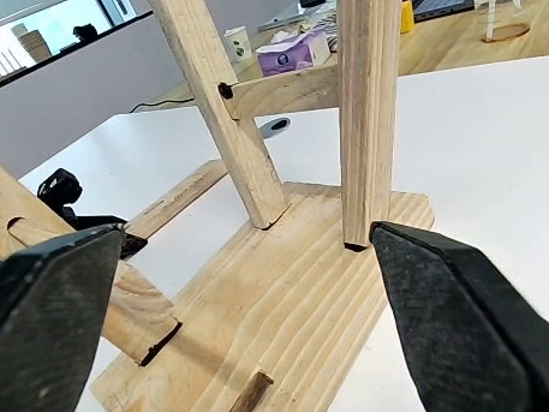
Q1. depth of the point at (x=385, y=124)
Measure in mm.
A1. Its depth is about 202 mm.

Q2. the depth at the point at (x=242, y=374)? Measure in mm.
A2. Roughly 202 mm from the viewpoint.

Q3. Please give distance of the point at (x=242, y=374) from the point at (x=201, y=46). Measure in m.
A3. My estimate is 0.218 m.

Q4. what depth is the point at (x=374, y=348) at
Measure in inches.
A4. Around 8.3 in.

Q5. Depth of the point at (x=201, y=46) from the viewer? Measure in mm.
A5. 258 mm or so.

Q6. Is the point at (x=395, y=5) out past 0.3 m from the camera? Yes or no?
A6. No

